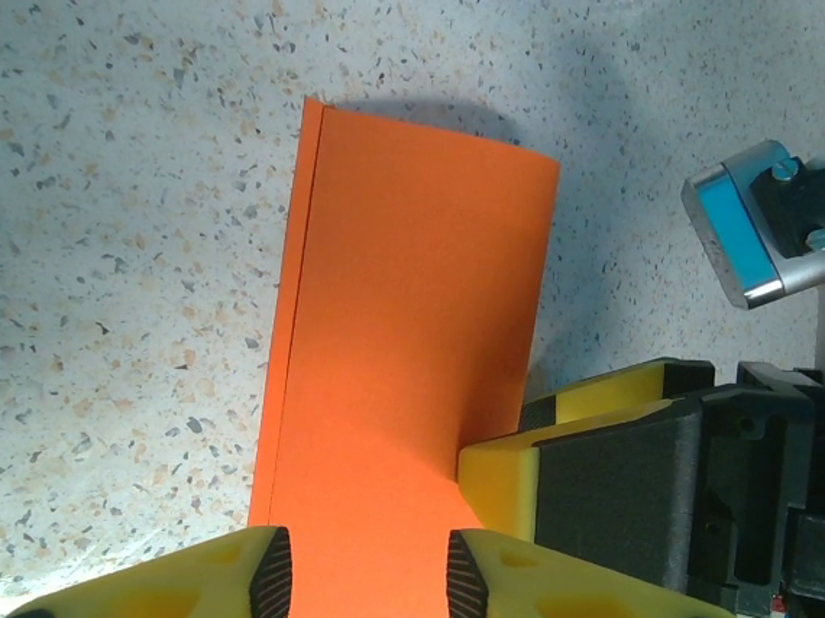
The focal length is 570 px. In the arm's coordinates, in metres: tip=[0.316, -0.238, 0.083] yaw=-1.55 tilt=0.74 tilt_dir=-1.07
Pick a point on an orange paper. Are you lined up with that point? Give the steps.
Orange paper: at (417, 225)
Spot straight below the gripper: (198, 442)
Error right in the image ≈ 0.063 m
Error up in the image ≈ 0.058 m
Image right, in the arm's axes = (cos(yaw), sin(yaw)) = (cos(-1.55), sin(-1.55)) = (0.021, -1.000)
Image up, in the arm's axes = (-sin(yaw), cos(yaw)) = (1.000, 0.021)
Move = error right · image right + error up · image up = 0.063 · (0.021, -1.000) + 0.058 · (1.000, 0.021) = (0.059, -0.062) m
Target = tip + move = (0.316, -0.238) + (0.059, -0.062) = (0.375, -0.300) m
Length of the move = √(0.059² + (-0.062)²) = 0.086 m
Lined up (within 0.02 m)? 0.086 ≥ 0.02, so no
